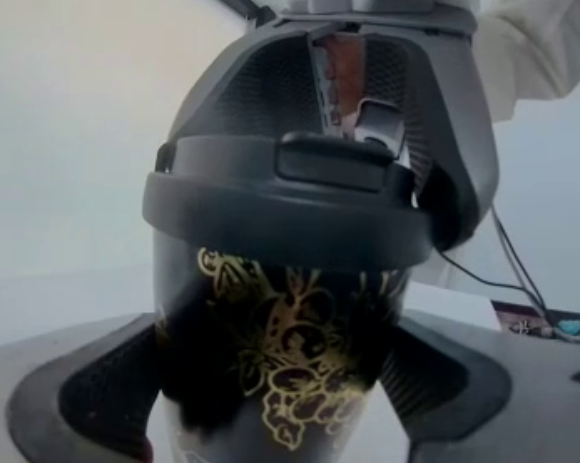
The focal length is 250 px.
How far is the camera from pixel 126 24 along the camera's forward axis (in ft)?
1.709

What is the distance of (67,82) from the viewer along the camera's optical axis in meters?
0.452

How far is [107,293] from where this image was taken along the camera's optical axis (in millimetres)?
347

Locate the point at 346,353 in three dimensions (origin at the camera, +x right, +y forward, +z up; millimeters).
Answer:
(19, 82, -41)

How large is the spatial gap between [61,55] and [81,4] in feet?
0.584

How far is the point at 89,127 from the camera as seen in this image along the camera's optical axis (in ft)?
1.781

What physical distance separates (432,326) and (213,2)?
4.018ft

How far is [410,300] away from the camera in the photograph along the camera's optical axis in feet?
1.667

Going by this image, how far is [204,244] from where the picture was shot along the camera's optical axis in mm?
69

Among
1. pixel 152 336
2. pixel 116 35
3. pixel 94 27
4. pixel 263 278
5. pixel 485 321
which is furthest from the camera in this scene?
pixel 116 35

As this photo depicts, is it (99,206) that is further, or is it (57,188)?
(99,206)

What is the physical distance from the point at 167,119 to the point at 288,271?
0.889m

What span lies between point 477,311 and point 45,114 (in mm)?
1088

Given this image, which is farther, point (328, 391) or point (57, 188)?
point (57, 188)

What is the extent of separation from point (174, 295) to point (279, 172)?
53 millimetres

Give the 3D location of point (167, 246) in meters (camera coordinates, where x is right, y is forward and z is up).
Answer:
(-0.039, 0.076, -0.006)

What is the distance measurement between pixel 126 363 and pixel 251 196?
75mm

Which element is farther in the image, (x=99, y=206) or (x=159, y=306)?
(x=99, y=206)

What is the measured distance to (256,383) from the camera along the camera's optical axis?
3.16 inches

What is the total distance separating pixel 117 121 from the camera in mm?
607

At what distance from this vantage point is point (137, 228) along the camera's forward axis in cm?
75.2

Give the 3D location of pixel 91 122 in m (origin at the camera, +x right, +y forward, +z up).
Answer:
(-0.564, 0.543, 0.291)

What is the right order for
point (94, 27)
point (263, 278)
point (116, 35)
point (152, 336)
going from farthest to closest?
1. point (116, 35)
2. point (94, 27)
3. point (152, 336)
4. point (263, 278)
